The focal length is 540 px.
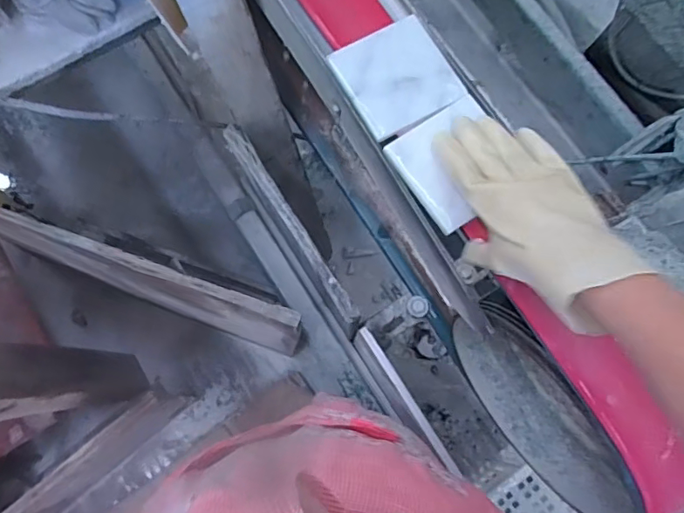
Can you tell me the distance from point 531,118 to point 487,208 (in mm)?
1061

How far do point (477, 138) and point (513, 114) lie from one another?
1035 millimetres

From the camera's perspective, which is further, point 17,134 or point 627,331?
point 17,134

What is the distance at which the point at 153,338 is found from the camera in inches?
47.58

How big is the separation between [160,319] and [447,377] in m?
0.668

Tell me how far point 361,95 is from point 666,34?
744 millimetres

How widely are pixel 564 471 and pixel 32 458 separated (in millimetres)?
1037

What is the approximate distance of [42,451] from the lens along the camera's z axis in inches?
43.92

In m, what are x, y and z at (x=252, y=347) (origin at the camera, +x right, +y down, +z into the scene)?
(-0.206, 0.207, 1.207)

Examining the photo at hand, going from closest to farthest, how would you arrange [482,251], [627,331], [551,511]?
[627,331]
[482,251]
[551,511]

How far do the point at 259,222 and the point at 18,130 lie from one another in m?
0.717

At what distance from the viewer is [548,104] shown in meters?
1.355

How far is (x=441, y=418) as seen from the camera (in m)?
1.226

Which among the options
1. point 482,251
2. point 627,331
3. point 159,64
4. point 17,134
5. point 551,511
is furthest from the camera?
point 17,134

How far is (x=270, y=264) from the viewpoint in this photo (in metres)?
1.079

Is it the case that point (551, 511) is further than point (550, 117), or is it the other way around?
point (550, 117)

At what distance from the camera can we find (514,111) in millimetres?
1433

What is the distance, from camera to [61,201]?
4.139ft

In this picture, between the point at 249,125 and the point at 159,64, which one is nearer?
the point at 249,125

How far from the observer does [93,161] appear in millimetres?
1288

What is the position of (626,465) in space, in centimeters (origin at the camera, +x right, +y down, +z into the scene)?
(24.1, 17.9, 48.7)

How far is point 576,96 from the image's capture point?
1.230 m

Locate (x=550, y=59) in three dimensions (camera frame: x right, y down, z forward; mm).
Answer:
(460, -439, 1245)
